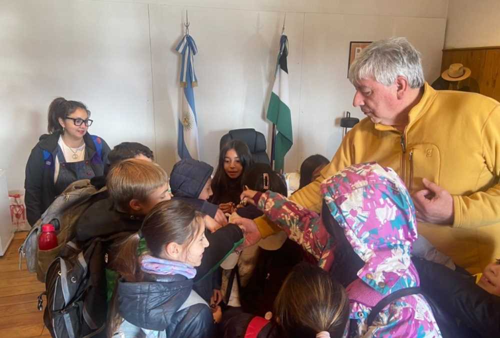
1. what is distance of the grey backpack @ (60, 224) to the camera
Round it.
1.8 m
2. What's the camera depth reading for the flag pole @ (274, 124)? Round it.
3.8 m
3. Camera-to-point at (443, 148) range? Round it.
1.5 m
